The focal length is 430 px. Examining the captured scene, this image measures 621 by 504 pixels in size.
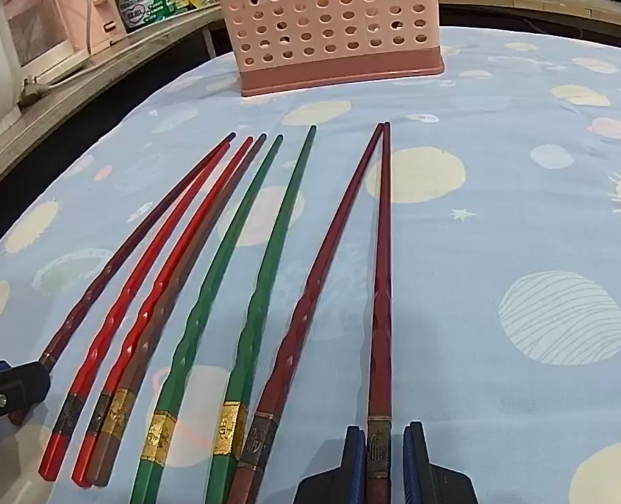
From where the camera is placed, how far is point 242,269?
7.75 inches

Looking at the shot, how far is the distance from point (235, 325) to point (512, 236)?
125 millimetres

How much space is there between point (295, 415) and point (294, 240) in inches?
3.54

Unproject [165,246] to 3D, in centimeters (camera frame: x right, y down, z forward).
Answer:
(-8.1, -0.6, 23.1)

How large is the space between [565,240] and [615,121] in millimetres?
154

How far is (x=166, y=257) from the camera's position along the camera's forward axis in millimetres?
223

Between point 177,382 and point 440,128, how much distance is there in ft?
0.692

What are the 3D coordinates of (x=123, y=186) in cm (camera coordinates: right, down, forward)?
(-14.6, -5.5, 30.9)

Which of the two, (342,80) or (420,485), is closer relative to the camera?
(420,485)

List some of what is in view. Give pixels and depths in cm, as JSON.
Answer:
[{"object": "pink perforated holder", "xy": [327, 10], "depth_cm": 32.2}, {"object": "dark red chopstick", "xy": [382, 313], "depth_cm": 15.7}]

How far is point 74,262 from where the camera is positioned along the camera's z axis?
0.251 metres

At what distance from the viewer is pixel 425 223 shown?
0.191m

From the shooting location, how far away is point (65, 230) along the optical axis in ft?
0.950

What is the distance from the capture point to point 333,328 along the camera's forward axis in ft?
0.520

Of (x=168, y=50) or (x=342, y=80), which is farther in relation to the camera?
(x=168, y=50)

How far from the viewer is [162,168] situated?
0.310m

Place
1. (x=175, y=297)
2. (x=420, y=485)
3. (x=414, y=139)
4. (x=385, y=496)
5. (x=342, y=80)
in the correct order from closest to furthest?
(x=420, y=485), (x=385, y=496), (x=175, y=297), (x=414, y=139), (x=342, y=80)

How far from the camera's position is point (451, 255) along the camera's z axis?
0.565 ft
